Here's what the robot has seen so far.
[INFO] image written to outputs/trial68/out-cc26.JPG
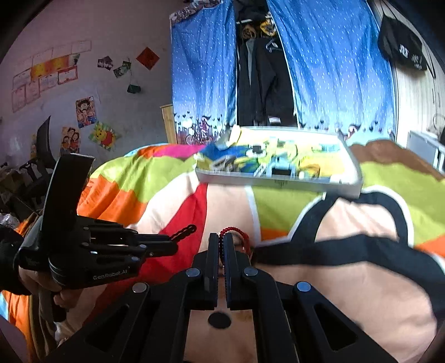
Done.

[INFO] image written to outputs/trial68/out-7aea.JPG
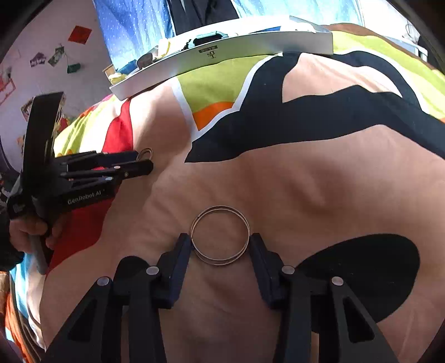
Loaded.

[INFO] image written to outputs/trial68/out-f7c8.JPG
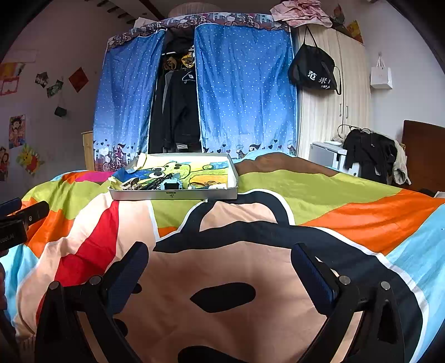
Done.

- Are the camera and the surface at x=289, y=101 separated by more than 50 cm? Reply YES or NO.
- YES
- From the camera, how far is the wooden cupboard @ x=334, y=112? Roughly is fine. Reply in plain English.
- The distance from the camera to the wooden cupboard @ x=334, y=112 is 93 cm.
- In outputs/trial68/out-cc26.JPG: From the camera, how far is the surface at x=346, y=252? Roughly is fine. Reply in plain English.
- The estimated depth of the surface at x=346, y=252 from the camera is 19 cm.
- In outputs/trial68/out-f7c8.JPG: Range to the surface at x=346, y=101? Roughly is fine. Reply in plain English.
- The surface at x=346, y=101 appears at a camera distance of 87 cm.
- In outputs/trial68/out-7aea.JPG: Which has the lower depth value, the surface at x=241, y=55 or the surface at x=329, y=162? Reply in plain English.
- Of the two, the surface at x=241, y=55 and the surface at x=329, y=162, the one nearest the camera is the surface at x=329, y=162.
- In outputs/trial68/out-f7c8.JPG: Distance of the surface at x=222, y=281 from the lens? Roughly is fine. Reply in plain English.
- The distance between the lens and the surface at x=222, y=281 is 27 cm.
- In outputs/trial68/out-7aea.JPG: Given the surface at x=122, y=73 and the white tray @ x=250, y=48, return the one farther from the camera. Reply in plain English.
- In terms of distance to the camera, between the surface at x=122, y=73 and the white tray @ x=250, y=48 the larger belongs to the surface at x=122, y=73.
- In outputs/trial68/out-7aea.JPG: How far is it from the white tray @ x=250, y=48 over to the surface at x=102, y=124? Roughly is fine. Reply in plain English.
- The vector from the white tray @ x=250, y=48 to the surface at x=102, y=124 has a length of 29 cm.
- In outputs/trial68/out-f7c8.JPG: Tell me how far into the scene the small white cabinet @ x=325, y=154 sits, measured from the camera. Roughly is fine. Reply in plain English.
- The camera is separated from the small white cabinet @ x=325, y=154 by 82 cm.
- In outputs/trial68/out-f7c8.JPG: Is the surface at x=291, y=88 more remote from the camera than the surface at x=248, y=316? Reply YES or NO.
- YES
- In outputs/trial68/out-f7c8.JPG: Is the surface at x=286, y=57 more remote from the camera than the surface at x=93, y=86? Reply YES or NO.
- NO
